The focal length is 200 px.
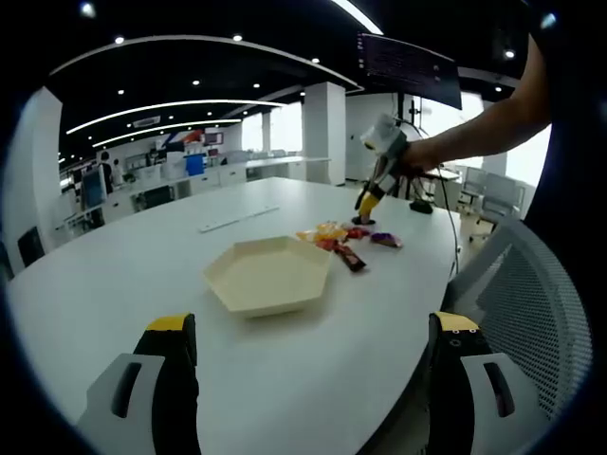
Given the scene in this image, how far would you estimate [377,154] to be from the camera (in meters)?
0.375

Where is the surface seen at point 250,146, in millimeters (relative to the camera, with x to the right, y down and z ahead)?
(-1822, -2526, 5519)

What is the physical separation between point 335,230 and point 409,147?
252 millimetres

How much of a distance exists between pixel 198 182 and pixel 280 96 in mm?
3966

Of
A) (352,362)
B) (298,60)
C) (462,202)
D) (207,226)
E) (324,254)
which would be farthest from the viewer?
(462,202)

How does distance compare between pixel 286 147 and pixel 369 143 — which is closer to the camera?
pixel 369 143

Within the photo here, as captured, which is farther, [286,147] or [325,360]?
[286,147]

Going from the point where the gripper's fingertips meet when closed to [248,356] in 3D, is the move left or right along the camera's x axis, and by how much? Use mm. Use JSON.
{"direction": "left", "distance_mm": 70}

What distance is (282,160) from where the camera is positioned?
3.415 m

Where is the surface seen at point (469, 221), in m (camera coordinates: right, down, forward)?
(2.757, -0.146, 2.669)

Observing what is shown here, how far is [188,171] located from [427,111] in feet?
15.520

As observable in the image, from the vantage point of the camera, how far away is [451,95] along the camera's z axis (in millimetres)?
679

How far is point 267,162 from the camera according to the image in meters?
3.232

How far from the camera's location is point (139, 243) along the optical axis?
1.478 ft

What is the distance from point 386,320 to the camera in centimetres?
24.1

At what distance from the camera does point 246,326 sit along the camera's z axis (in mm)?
235

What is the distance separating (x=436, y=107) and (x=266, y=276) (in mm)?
4897

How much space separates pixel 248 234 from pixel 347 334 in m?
0.374

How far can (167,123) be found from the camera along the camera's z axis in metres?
4.509

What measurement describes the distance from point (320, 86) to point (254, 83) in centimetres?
159.8

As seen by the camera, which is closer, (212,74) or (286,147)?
(212,74)

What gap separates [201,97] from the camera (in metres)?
3.803

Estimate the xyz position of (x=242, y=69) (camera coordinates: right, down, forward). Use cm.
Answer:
(-137.4, -320.6, 287.7)

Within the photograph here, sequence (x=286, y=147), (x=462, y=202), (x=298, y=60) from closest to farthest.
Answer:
(x=298, y=60) → (x=462, y=202) → (x=286, y=147)

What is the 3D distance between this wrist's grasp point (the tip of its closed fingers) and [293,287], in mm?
190

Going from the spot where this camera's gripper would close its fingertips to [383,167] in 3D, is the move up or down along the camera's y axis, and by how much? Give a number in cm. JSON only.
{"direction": "up", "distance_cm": 17.7}

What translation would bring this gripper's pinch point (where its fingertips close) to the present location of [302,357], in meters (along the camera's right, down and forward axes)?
(-0.008, 0.095, 0.070)
